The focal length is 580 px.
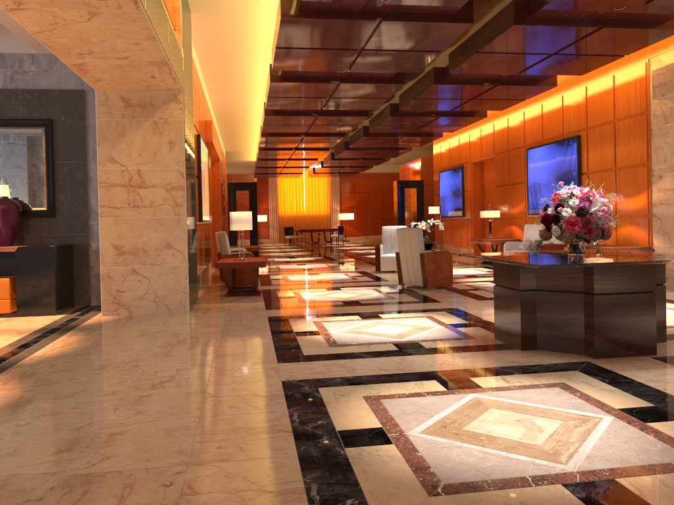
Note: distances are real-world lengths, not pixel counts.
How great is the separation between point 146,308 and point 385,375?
4.06 m

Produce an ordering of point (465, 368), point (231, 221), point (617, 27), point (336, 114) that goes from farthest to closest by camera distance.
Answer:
1. point (336, 114)
2. point (231, 221)
3. point (617, 27)
4. point (465, 368)

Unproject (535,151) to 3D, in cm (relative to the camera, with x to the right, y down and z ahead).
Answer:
(420, -164, 1234)

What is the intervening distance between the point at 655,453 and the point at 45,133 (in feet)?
25.9

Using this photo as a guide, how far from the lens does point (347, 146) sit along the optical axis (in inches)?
711

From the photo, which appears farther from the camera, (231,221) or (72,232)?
(231,221)

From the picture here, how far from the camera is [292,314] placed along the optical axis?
689cm

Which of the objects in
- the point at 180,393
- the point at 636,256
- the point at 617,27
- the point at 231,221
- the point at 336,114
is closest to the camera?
the point at 180,393

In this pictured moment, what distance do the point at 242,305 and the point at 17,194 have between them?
3391 mm

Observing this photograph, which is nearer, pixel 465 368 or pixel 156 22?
pixel 465 368

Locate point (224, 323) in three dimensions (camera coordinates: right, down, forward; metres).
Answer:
(-1.23, 1.03, 6.41)

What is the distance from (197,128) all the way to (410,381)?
6990mm

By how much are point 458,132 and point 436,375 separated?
13.7 m

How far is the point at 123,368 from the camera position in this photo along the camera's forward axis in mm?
4463

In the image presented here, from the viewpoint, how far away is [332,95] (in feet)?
33.3

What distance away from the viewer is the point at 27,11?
4420mm

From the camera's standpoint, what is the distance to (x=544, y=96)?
12063 millimetres

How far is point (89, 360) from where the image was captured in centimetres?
478

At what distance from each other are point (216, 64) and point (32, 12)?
7023 millimetres

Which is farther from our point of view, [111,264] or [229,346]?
[111,264]

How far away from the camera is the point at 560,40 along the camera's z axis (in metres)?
7.26

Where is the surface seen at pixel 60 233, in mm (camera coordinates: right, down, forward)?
(-3785, 62, 7975)

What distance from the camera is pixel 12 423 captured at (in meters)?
3.27
